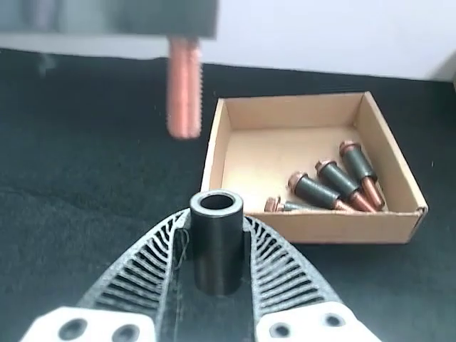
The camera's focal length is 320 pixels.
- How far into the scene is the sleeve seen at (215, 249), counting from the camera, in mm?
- In this image, the depth of the sleeve seen at (215, 249) is roughly 115 millimetres.
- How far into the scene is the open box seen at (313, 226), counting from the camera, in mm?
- In this image, the depth of the open box seen at (313, 226) is roughly 248 millimetres.
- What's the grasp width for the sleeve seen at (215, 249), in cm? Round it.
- The breadth of the sleeve seen at (215, 249) is about 2 centimetres.
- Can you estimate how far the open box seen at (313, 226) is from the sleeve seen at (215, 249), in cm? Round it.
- The estimated distance from the open box seen at (313, 226) to the sleeve seen at (215, 249) is 15 centimetres.
